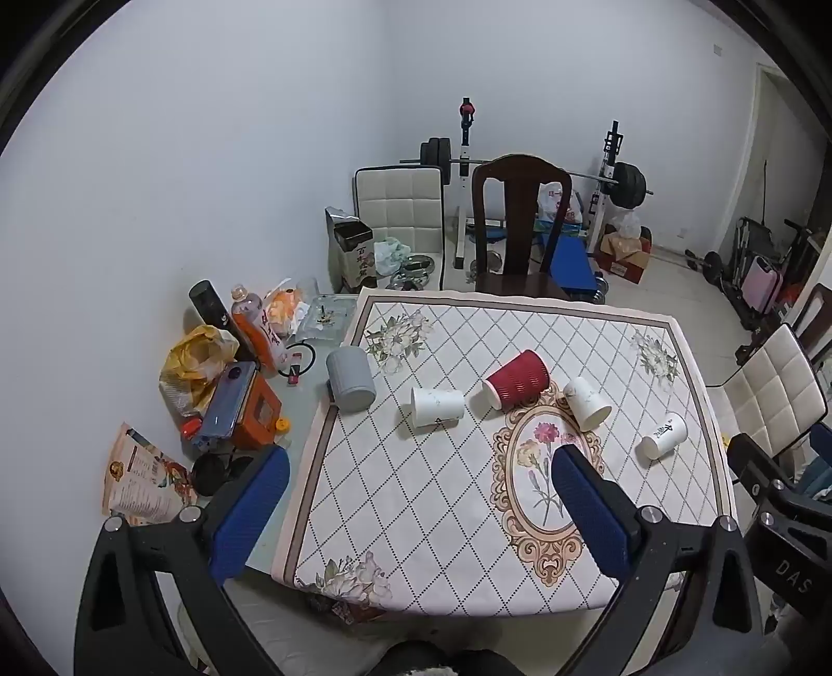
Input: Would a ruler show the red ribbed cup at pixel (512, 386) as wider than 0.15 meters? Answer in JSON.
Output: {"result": false}
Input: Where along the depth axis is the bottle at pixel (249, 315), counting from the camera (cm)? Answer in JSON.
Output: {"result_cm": 55.0}
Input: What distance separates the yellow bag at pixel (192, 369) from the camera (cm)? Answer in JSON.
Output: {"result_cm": 48.2}
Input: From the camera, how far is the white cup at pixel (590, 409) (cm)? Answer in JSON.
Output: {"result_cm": 50.3}
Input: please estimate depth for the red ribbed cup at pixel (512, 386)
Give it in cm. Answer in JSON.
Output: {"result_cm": 55.0}
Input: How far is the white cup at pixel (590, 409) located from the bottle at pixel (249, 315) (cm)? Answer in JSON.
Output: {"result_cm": 65.5}
